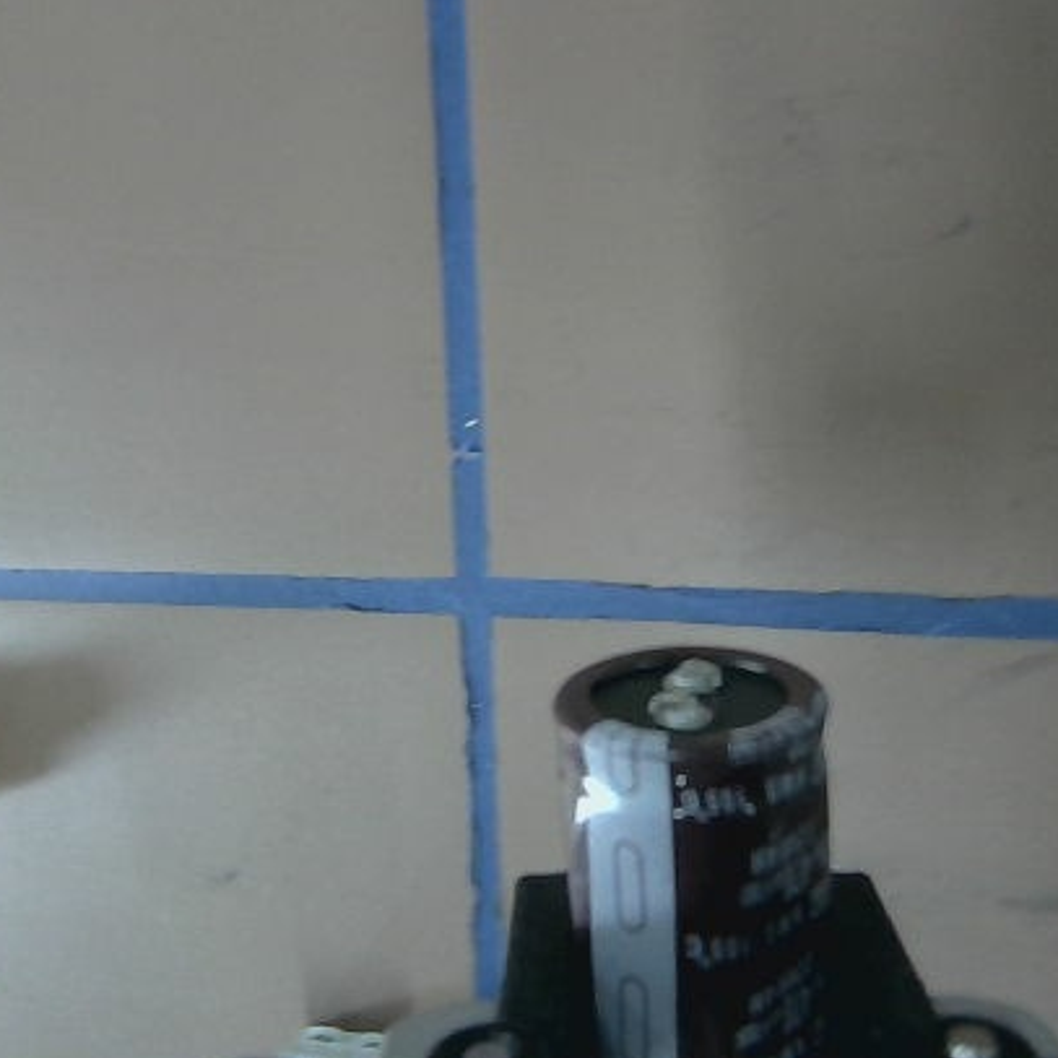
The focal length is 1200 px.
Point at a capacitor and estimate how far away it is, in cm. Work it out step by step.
Pixel: (690, 747)
Opposite edges: (571, 895), (828, 891)
Size in the image = √((828 - 571)² + (895 - 891)²) = 257 px
Physical size ≈ 2.9 cm
Distance = focal length · physical size / size in the image = 1200 · 2.9 / 257 = 13.5 cm
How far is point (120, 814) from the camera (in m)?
0.375
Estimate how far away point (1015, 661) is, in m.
0.299
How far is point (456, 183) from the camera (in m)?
0.314
